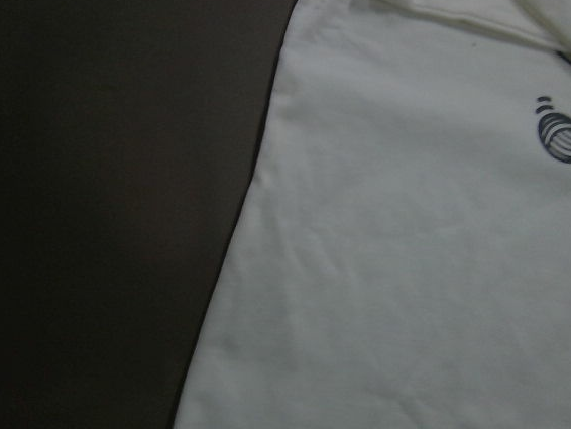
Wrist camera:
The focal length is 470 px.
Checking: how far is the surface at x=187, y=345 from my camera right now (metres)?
0.204 meters
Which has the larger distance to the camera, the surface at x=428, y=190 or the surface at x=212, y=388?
the surface at x=428, y=190
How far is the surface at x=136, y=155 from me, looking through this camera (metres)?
0.213 meters
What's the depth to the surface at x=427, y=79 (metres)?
0.245 meters
